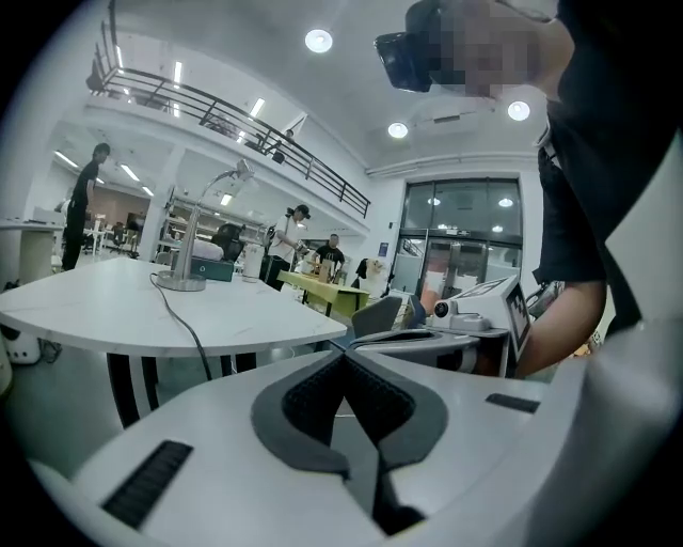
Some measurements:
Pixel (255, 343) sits 22 centimetres from the camera.
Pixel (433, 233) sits 421 centimetres from the camera.
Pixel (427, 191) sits 453 centimetres from the camera.
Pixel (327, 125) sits 362 centimetres from the camera.
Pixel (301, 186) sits 332 centimetres from the camera.
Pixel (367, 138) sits 452 centimetres from the camera.
